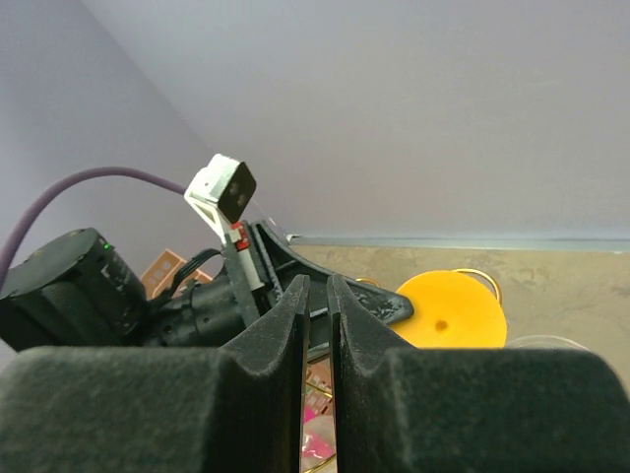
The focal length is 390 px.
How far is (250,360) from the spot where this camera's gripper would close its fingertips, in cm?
7.8

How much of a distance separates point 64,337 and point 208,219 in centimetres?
11.2

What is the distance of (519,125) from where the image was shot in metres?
0.527

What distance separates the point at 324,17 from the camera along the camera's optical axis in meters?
0.517

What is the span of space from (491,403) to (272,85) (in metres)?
0.688

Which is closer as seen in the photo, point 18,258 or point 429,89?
point 429,89

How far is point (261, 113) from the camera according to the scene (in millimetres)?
719

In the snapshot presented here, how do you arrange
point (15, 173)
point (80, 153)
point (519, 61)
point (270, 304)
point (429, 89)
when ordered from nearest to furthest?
point (270, 304), point (519, 61), point (429, 89), point (15, 173), point (80, 153)

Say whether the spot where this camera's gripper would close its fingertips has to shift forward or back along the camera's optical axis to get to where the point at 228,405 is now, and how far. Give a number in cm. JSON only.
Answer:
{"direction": "back", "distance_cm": 11.0}

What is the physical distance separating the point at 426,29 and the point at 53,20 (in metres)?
0.609

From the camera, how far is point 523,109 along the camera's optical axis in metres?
0.507

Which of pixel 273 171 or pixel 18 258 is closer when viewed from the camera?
pixel 18 258

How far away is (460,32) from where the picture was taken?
1.514 ft

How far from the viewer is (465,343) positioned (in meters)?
0.244

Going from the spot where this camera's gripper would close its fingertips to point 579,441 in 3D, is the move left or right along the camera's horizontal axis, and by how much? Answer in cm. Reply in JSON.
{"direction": "right", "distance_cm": 2.2}

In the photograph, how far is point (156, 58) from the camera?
0.716 m

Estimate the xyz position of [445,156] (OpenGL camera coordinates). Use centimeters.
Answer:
(20.0, 13.8, -62.4)

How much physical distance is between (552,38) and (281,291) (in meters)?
0.424

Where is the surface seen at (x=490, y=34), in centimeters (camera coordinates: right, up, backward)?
(19.9, 24.3, -45.0)

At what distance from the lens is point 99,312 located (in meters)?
0.217

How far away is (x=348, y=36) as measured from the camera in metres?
0.526

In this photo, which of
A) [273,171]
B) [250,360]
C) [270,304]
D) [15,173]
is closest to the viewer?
[250,360]

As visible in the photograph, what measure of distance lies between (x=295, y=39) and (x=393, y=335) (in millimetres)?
573

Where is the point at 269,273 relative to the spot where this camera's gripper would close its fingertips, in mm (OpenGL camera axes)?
(-33, -5, -105)

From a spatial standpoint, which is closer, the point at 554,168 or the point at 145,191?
the point at 554,168

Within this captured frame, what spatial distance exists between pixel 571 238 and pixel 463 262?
17.7 cm

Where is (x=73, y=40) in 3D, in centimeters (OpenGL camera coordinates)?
(-43.0, 34.7, -66.1)
